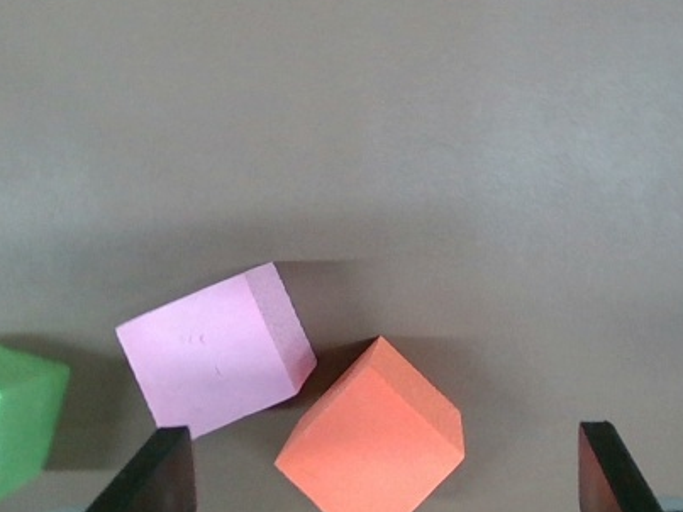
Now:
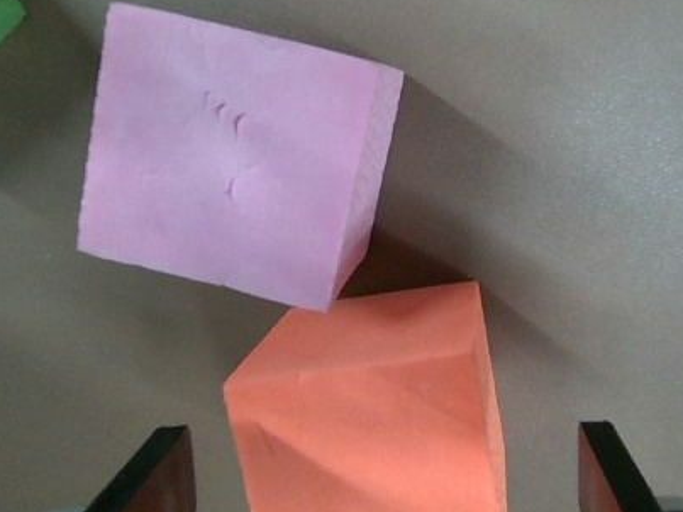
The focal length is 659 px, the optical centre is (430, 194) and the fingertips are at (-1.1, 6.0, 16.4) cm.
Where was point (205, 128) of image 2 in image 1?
[190, 352]
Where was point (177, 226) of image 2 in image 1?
[205, 404]
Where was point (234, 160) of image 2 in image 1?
[211, 356]
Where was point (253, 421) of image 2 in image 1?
[298, 469]
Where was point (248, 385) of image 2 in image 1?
[285, 453]
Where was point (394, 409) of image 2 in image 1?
[356, 416]
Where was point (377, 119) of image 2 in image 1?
[263, 294]
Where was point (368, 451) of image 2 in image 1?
[358, 444]
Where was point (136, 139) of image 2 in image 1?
[163, 379]
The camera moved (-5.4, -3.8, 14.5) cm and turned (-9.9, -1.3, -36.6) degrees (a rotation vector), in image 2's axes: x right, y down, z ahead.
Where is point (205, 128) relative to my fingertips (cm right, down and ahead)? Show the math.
In image 1: (190, 352)
Lens distortion: small
Without the rotation = (190, 352) rotated by (9.9, 1.3, 36.6) degrees = (196, 76)
Shift in y = 76 − 128 = -52 px
Pixels from centre = 76 − 194 = -118 px
Depth = (focal length × move down − pixels from centre × move ahead) ÷ shift = (659 × (-3.8) − (-118) × 14.5) ÷ (-52) = (-2504.2 − (-1711)) ÷ (-52) = -793.2 ÷ (-52) = 15.3 cm
Right of the camera = (x − centre x) × depth ÷ focal length = (205 − 430) × 15.3 ÷ 659 = -5.2 cm
Down from the camera = (y − centre y) × depth ÷ focal length = (128 − 194) × 15.3 ÷ 659 = -1.5 cm
From the fingertips = (right, down, depth) − fingertips = (-5.2, -1.5, 15.3) − (-1.1, 6.0, 16.4) = (-4.1, -7.5, -1.1) cm
Between the fingers? no
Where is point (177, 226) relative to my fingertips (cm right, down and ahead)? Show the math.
In image 1: (205, 404)
Lens distortion: small
Without the rotation = (205, 404) rotated by (9.9, 1.3, 36.6) degrees = (181, 127)
Shift in y = 127 − 226 = -99 px
Pixels from centre = 127 − 194 = -67 px
Depth = (focal length × move down − pixels from centre × move ahead) ÷ shift = (659 × (-3.8) − (-67) × 14.5) ÷ (-99) = (-2504.2 − (-971.5)) ÷ (-99) = -1532.7 ÷ (-99) = 15.5 cm
Right of the camera = (x − centre x) × depth ÷ focal length = (177 − 430) × 15.5 ÷ 659 = -6.0 cm
Down from the camera = (y − centre y) × depth ÷ focal length = (226 − 194) × 15.5 ÷ 659 = 0.8 cm
From the fingertips = (right, down, depth) − fingertips = (-6.0, 0.8, 15.5) − (-1.1, 6.0, 16.4) = (-4.9, -5.2, -0.9) cm
Between the fingers? no
